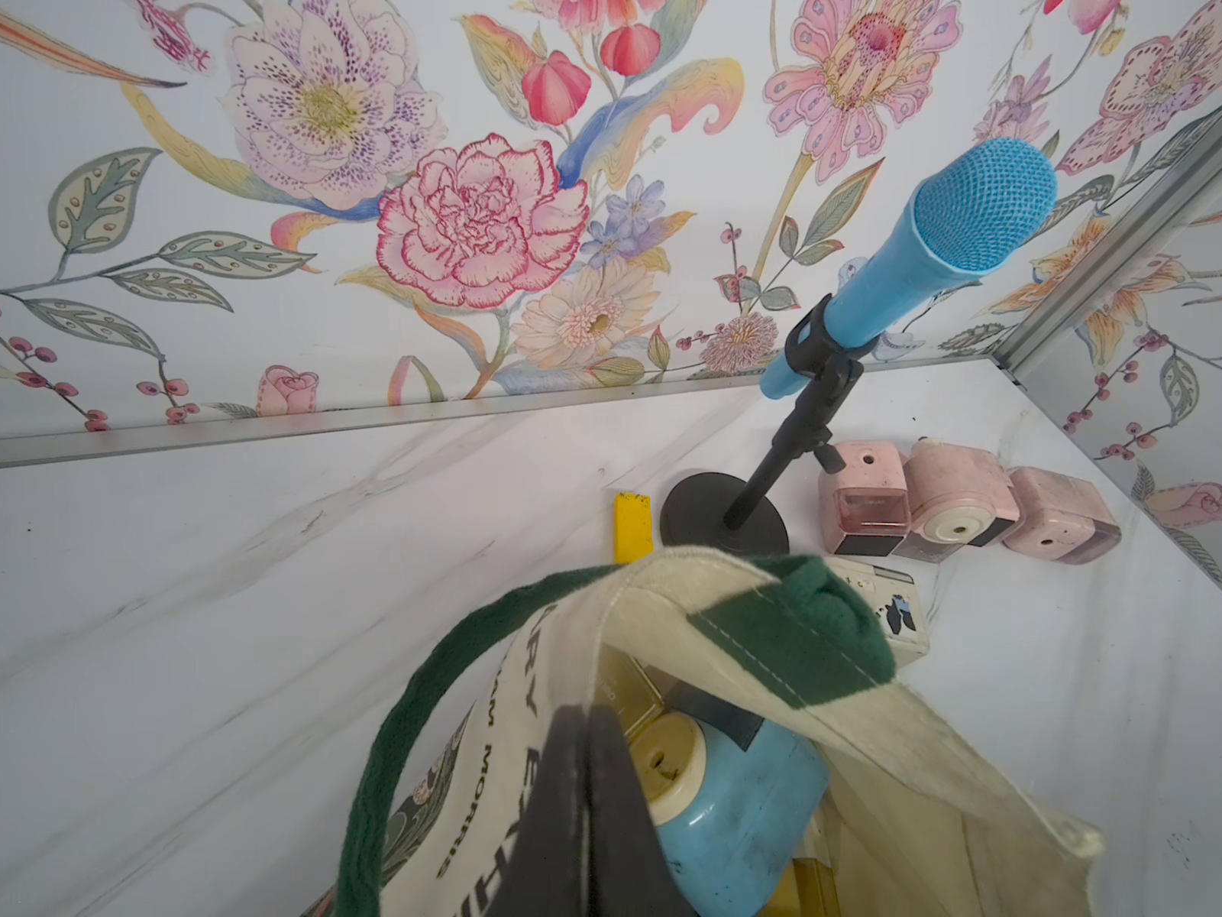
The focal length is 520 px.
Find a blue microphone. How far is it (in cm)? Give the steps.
Pixel: (974, 212)
Edges: (908, 201), (963, 283)
Apparent span = sqrt((963 - 908)^2 + (283 - 201)^2) = 99 px
Real span: about 4.2 cm
Distance from the camera = focal length * real span / apparent span = 520 * 4.2 / 99 = 22.1 cm
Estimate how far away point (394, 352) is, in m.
0.437
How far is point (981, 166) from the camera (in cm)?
20.6
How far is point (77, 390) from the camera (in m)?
0.386
